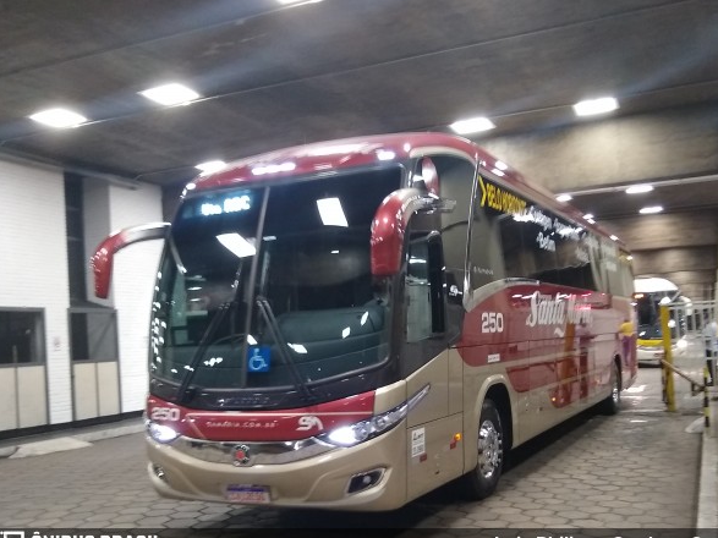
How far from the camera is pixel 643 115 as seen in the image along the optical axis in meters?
13.1

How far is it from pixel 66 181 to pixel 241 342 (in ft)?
39.0

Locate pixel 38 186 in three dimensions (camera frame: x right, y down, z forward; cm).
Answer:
(-649, -167, 1417)

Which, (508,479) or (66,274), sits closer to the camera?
(508,479)

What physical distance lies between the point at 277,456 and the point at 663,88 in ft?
32.0

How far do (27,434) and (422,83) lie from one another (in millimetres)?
9814

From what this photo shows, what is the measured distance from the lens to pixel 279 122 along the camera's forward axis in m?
12.6

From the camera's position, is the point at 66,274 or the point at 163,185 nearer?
the point at 66,274

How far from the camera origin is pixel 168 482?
5681 millimetres

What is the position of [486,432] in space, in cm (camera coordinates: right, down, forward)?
(127, 163, 689)

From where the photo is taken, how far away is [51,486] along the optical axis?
888cm

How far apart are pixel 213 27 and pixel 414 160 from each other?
4064 millimetres

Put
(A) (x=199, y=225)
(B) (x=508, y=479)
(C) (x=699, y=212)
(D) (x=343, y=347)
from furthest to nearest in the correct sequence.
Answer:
(C) (x=699, y=212) → (B) (x=508, y=479) → (A) (x=199, y=225) → (D) (x=343, y=347)

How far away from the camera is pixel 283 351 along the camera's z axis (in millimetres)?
5293

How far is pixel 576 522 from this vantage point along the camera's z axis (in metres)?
5.98

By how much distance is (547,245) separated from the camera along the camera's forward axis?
357 inches

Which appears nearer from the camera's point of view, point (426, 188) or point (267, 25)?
point (426, 188)

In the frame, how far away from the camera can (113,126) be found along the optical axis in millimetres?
12224

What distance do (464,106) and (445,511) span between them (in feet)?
24.8

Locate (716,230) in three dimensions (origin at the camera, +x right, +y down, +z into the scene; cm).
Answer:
(1295, -140, 2501)

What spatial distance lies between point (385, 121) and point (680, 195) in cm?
1048

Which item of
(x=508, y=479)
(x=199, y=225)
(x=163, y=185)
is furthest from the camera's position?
(x=163, y=185)

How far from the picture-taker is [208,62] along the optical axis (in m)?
9.58
